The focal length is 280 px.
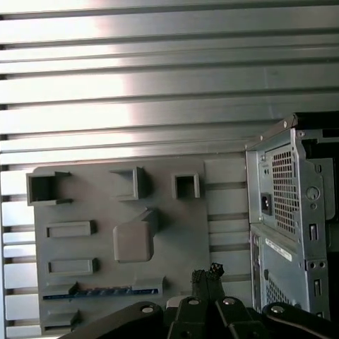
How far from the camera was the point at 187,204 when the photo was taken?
1.163 ft

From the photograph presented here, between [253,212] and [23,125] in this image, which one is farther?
[23,125]

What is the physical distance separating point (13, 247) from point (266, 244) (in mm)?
314

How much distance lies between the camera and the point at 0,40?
0.385 m

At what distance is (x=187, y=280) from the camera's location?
350 mm

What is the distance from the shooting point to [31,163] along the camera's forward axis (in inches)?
14.76

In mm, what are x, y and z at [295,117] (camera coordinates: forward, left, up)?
(187, -87, 36)

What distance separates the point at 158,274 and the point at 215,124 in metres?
0.205

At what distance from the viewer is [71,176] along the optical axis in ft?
1.195

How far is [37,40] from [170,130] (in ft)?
0.701

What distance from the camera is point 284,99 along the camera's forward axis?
358 mm

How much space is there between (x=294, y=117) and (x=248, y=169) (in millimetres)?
164

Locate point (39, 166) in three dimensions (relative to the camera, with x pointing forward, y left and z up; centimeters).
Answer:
(37.4, 16.9, 0.4)

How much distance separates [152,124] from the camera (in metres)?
0.366

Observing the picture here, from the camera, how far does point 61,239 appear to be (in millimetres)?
360

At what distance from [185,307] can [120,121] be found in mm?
296

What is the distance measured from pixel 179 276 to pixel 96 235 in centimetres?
11.6

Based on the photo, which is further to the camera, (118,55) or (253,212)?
(118,55)

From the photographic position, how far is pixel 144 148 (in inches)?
14.40

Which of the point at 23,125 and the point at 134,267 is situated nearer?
the point at 134,267

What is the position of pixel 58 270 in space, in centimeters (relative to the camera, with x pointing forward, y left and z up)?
(35.0, 13.6, -12.4)
